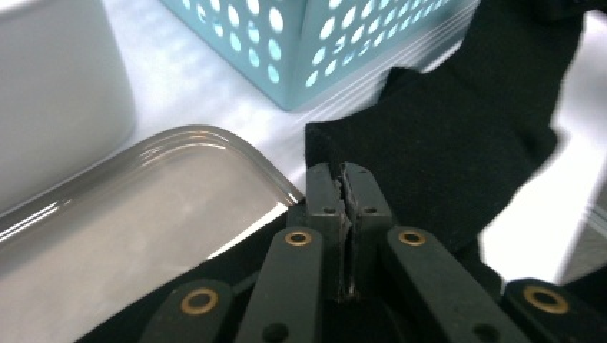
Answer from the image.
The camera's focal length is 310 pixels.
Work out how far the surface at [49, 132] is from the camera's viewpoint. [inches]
about 4.3 in
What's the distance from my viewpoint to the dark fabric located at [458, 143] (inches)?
about 6.9 in
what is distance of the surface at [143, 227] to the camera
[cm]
about 12.9 cm
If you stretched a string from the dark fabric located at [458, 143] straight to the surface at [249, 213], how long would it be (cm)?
about 12.2 cm
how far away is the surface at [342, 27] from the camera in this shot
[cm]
about 14.5 cm
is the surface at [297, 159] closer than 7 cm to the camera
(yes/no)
no
